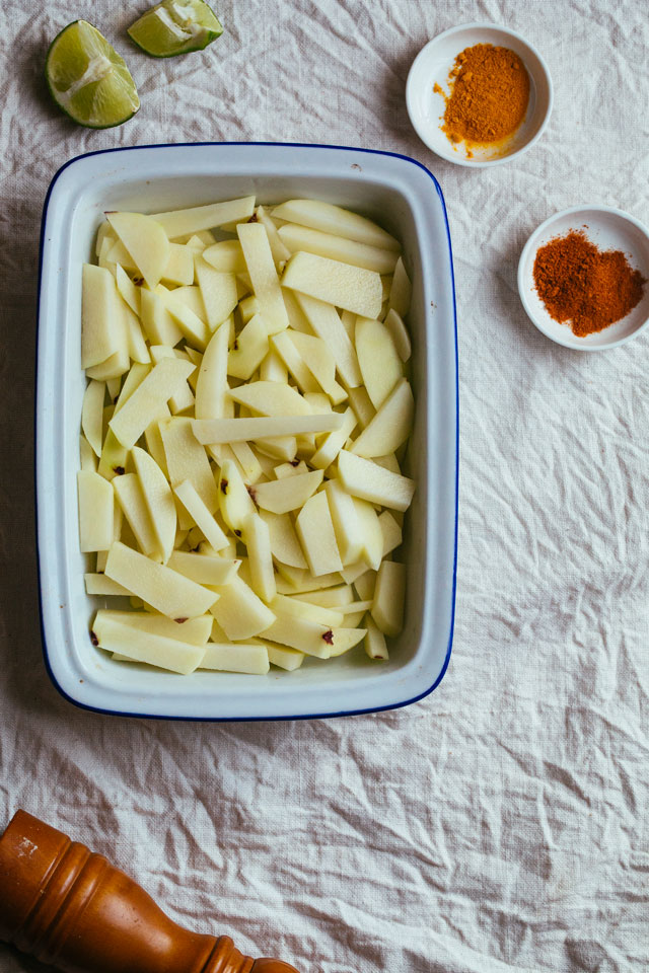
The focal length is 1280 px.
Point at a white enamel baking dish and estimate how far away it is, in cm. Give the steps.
Pixel: (430, 436)
Opposite edges: (239, 144), (256, 716)
Apparent size = sqrt((256 - 239)^2 + (716 - 144)^2) = 572 px
Real size: about 27.8 cm
Depth = focal length * real size / apparent size = 1280 * 27.8 / 572 = 62.2 cm
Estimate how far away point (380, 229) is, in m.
0.655
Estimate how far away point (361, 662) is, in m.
0.654
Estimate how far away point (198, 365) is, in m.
0.650
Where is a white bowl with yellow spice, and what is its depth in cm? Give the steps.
Pixel: (479, 94)
Opposite edges: (406, 89), (552, 100)
Apparent size = sqrt((552 - 406)^2 + (100 - 89)^2) = 146 px
Real size: about 7.9 cm
Depth = focal length * real size / apparent size = 1280 * 7.9 / 146 = 69.3 cm
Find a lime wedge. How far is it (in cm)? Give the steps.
Pixel: (89, 78)
Opposite edges: (61, 31), (119, 124)
Apparent size = sqrt((119 - 61)^2 + (124 - 31)^2) = 110 px
Real size: about 5.7 cm
Depth = focal length * real size / apparent size = 1280 * 5.7 / 110 = 66.3 cm
